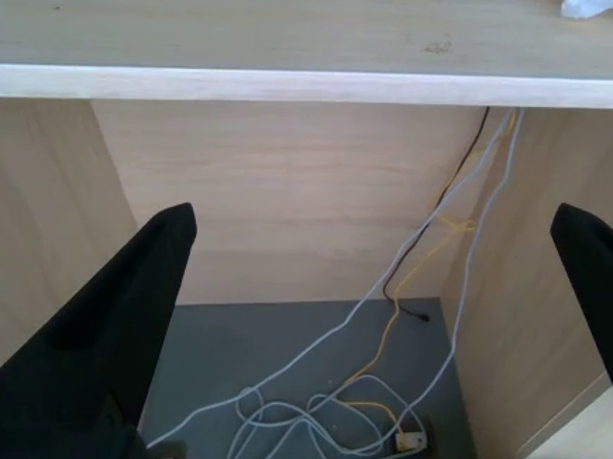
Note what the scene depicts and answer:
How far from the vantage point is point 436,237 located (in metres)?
1.065

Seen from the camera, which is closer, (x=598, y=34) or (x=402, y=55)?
(x=402, y=55)

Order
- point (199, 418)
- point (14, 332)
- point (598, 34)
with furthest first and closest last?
point (199, 418) → point (14, 332) → point (598, 34)

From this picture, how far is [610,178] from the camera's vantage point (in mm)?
576

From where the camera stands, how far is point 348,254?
1.104m

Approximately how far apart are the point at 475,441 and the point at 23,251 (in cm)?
93.9

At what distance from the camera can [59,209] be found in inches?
27.43

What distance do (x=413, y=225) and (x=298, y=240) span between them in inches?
10.30

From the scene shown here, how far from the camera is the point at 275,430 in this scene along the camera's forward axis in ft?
3.413

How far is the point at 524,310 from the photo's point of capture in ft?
2.592

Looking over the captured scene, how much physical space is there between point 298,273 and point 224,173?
34.3cm

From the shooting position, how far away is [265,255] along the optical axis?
1.103 metres

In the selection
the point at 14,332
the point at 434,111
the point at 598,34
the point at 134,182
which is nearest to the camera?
the point at 598,34

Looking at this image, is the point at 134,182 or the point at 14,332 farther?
the point at 134,182

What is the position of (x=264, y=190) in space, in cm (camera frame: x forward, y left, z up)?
(95.9, 8.1, 7.7)

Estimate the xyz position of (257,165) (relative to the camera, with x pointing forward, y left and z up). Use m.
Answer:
(0.914, 0.090, 0.122)

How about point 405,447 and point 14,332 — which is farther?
point 405,447

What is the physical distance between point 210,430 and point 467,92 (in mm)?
1000

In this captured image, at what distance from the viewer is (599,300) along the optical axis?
103mm

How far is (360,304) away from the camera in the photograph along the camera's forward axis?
1223 mm

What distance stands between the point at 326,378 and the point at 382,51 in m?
0.971

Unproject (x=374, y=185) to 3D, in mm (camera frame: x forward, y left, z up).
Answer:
(951, -142, 90)

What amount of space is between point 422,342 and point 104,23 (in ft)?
3.462
